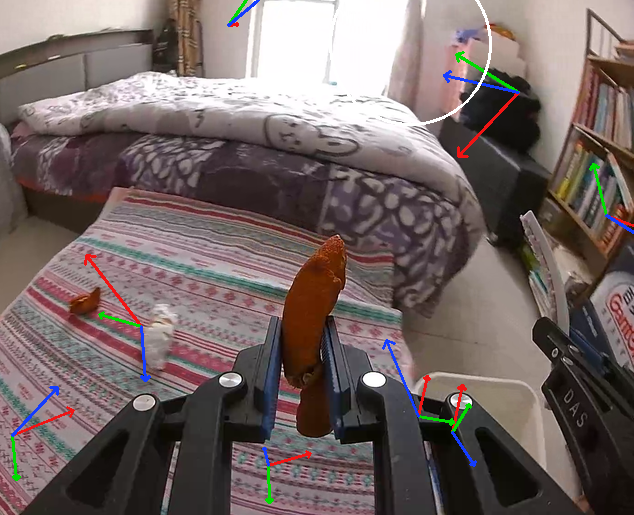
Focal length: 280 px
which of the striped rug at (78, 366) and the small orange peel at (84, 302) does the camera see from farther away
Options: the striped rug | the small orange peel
the small orange peel
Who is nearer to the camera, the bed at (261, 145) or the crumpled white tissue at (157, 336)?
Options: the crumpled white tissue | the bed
the crumpled white tissue
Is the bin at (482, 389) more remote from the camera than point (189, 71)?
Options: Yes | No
No
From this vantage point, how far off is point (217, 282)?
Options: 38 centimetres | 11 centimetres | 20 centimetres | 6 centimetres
38 centimetres
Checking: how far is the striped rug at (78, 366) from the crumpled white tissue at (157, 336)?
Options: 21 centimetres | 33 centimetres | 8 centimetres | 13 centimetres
13 centimetres
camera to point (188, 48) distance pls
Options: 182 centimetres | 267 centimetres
182 centimetres
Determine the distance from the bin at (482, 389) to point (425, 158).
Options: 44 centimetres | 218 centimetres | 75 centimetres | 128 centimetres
44 centimetres
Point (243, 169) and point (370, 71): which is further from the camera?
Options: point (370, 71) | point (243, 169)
point (370, 71)
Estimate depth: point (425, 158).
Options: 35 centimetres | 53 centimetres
53 centimetres
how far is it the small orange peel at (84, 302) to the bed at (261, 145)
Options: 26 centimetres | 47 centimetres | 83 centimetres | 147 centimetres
47 centimetres
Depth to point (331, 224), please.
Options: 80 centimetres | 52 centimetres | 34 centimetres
52 centimetres
